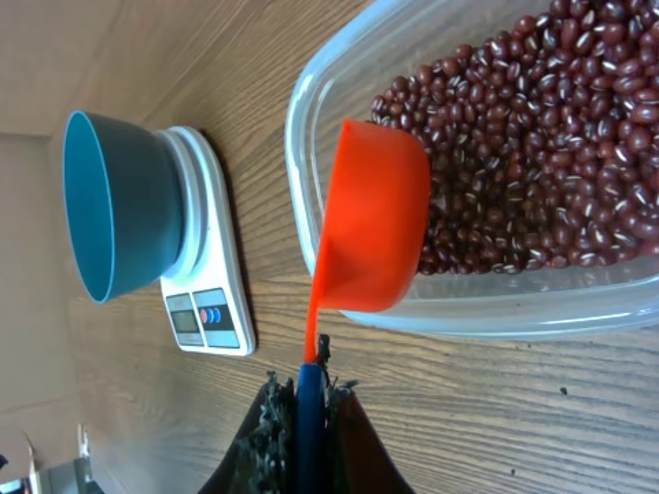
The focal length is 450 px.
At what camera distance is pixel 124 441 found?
77.1cm

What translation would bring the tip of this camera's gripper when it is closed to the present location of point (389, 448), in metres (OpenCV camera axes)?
(0.039, 0.091, 0.184)

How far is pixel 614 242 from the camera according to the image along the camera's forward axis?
0.145 metres

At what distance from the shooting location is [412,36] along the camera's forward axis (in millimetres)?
164

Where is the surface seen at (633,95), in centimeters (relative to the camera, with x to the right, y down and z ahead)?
(9.7, -4.8, 14.2)

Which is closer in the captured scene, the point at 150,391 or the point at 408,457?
the point at 408,457

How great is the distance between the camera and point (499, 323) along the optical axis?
134mm

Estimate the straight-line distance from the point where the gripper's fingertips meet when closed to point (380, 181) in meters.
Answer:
0.074

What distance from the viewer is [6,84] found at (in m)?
0.730

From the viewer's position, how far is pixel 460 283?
0.205 meters

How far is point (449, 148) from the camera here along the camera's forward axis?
0.637 feet

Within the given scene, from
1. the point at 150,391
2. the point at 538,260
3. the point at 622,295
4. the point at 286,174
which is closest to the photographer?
the point at 622,295

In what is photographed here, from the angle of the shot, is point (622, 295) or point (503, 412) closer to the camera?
point (622, 295)

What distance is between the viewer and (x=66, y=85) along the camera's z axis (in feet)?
2.519

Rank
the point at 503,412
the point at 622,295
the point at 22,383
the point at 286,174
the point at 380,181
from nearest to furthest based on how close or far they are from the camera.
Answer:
the point at 622,295, the point at 380,181, the point at 503,412, the point at 286,174, the point at 22,383

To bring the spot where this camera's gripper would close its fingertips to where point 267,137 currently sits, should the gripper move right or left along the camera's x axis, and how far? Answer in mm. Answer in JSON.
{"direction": "left", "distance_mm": 47}

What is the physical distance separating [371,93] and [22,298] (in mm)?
1100

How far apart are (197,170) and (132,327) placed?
38.9cm

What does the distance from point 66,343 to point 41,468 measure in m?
0.282

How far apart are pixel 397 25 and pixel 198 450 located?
20.04 inches

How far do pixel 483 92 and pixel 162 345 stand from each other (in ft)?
1.703

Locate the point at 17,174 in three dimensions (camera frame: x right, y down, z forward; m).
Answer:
(-0.725, -0.168, 1.011)

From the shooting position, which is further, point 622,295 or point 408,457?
point 408,457

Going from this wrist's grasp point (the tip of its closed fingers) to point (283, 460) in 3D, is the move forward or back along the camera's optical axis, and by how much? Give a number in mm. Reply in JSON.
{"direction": "back", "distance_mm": 31}

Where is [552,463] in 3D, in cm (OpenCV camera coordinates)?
(10.0, 9.7, 20.1)

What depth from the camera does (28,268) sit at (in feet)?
3.338

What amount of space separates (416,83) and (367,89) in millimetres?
21
